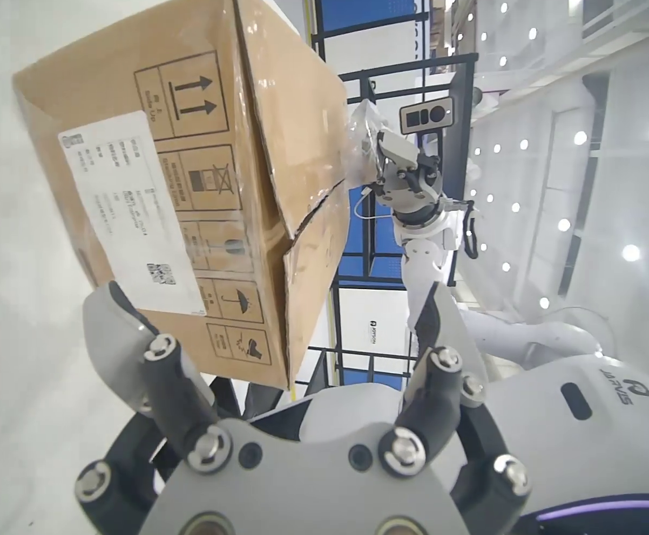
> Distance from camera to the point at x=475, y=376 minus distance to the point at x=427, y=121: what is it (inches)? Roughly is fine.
-10
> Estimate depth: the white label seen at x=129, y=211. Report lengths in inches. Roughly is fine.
6
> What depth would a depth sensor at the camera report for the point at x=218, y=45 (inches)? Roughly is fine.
4
